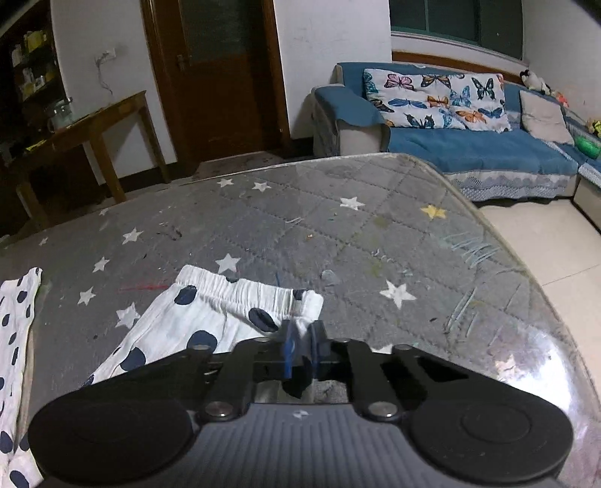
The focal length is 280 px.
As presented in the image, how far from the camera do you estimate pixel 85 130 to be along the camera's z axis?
3.100 feet

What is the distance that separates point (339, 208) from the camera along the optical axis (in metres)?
0.275

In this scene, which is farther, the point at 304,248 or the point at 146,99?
the point at 146,99

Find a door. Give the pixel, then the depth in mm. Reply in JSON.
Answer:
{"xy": [218, 75], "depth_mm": 1692}

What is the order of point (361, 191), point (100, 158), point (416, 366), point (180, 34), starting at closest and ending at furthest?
point (416, 366) < point (361, 191) < point (100, 158) < point (180, 34)

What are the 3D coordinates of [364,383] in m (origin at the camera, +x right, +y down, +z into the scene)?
(0.017, 0.032, 0.067)

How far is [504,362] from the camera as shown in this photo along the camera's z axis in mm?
138

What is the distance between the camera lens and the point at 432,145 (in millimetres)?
1185

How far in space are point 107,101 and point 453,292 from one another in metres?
2.346

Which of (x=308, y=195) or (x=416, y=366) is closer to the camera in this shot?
(x=416, y=366)

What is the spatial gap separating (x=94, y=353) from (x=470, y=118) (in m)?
2.082

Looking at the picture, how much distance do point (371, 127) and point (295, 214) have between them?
97.5cm

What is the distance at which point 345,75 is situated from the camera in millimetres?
1490

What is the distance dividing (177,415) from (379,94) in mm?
1826

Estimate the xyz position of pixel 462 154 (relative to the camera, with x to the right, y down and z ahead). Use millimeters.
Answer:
(812, -540, 1158)

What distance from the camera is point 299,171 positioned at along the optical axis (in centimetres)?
34.4

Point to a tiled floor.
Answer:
(556, 240)

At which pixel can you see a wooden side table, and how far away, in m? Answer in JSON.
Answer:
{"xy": [94, 124], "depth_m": 0.957}

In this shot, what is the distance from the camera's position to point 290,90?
166.1 cm
